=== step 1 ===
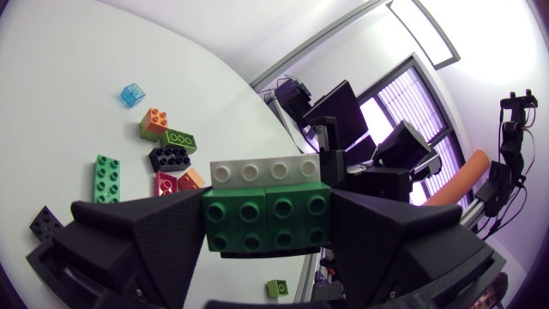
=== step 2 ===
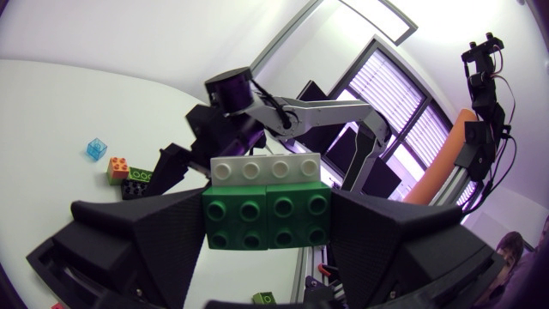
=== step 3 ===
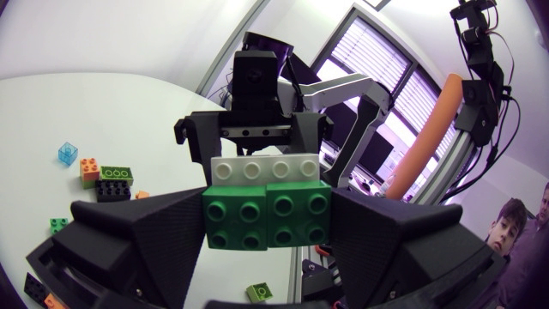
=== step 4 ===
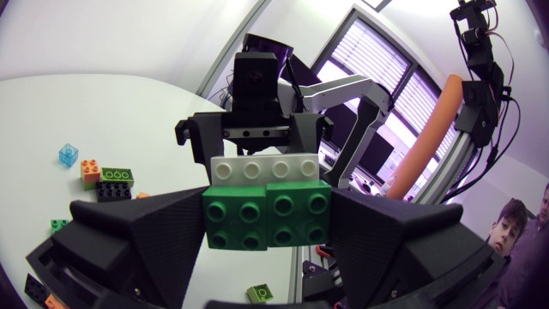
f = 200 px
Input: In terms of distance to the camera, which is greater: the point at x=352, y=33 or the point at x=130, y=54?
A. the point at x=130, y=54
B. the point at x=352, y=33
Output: B.
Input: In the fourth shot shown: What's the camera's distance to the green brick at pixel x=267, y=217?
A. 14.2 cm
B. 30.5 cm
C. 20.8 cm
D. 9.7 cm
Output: D.
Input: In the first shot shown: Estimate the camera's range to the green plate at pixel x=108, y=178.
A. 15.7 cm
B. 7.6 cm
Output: A.
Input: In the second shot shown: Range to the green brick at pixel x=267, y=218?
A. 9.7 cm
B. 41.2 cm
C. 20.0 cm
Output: A.
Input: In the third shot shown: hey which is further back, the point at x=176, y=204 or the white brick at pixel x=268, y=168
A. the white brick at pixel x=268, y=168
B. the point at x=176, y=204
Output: A.
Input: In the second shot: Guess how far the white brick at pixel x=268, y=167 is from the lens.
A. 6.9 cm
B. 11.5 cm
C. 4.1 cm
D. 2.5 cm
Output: B.
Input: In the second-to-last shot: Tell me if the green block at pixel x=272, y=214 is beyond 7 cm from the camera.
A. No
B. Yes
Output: B.
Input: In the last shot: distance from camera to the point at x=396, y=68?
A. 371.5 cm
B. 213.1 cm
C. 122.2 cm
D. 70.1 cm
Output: B.
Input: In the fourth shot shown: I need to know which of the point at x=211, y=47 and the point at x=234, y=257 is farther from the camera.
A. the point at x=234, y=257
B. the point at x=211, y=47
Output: B.
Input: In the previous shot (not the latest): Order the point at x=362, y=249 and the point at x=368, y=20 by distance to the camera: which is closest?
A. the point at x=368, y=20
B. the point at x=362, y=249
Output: B.
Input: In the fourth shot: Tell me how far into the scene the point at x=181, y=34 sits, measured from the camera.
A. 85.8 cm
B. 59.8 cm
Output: A.
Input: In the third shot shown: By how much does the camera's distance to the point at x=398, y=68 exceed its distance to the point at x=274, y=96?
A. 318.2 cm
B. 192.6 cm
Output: B.
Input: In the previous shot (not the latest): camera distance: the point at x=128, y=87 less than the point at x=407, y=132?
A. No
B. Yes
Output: B.
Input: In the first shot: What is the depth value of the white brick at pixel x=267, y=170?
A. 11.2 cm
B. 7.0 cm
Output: A.
